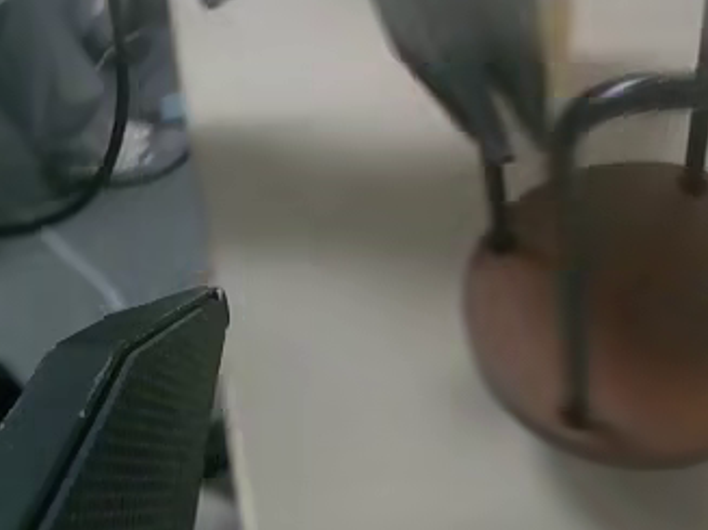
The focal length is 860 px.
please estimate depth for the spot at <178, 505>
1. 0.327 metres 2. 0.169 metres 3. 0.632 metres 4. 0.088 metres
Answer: 4.
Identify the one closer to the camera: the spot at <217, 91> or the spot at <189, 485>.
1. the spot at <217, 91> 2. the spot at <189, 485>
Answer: 2.
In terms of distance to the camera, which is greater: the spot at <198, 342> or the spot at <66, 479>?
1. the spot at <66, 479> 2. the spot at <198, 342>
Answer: 2.
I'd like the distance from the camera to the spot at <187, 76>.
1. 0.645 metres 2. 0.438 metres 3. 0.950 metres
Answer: 2.
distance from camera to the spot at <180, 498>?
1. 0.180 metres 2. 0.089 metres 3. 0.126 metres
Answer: 2.
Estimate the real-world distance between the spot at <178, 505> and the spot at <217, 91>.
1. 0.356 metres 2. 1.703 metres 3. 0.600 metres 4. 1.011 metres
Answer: 1.
